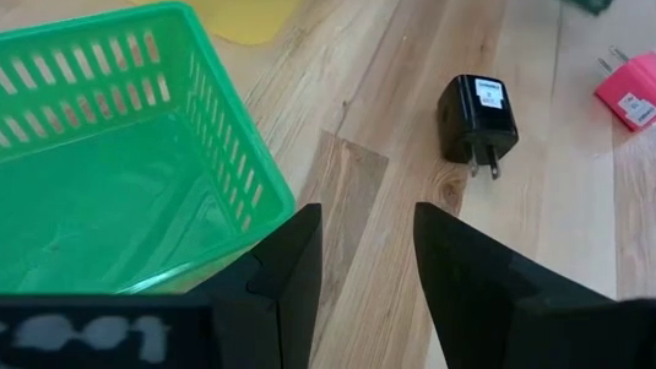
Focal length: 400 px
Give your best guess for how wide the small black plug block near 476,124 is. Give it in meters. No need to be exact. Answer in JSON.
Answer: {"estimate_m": 0.04}
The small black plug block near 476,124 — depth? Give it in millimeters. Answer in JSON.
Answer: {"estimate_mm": 199}
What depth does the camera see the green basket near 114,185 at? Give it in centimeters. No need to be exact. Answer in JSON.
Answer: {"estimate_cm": 18}
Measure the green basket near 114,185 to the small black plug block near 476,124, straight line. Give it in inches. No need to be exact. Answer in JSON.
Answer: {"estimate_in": 7}
